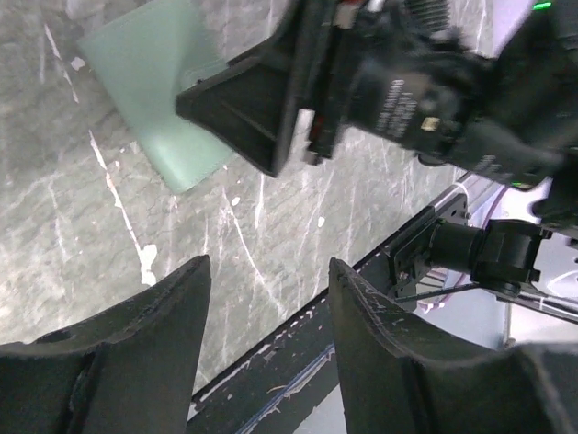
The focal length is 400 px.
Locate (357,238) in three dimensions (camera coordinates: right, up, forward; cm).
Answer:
(7.6, -2.4, 43.9)

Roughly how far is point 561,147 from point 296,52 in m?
0.123

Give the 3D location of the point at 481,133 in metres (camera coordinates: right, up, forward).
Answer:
(0.093, 0.040, 0.191)

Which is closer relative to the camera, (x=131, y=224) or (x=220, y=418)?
(x=131, y=224)

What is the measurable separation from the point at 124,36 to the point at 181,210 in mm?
116

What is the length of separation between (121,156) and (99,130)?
0.80 inches

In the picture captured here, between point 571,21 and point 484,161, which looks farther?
point 484,161

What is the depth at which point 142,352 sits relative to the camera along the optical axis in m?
0.080

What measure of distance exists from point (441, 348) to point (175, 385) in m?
0.069

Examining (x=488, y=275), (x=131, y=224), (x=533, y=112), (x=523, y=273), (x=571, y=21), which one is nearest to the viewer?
(x=571, y=21)

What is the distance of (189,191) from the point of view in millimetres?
287

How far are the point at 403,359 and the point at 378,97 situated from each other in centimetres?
16.0

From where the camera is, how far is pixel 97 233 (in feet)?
0.809

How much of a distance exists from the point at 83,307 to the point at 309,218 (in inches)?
8.13

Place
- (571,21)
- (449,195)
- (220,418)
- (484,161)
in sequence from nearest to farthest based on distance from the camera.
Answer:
1. (571,21)
2. (484,161)
3. (220,418)
4. (449,195)

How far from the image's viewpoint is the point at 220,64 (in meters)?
0.263

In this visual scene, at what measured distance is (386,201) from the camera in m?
0.467

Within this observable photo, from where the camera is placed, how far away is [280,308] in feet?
1.225

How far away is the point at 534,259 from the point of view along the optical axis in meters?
0.428

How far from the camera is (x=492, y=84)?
17.4 cm

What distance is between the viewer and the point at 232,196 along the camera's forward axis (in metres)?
0.314

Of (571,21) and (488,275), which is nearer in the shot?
(571,21)

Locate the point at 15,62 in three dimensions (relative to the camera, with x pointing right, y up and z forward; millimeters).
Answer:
(-143, 80, 204)
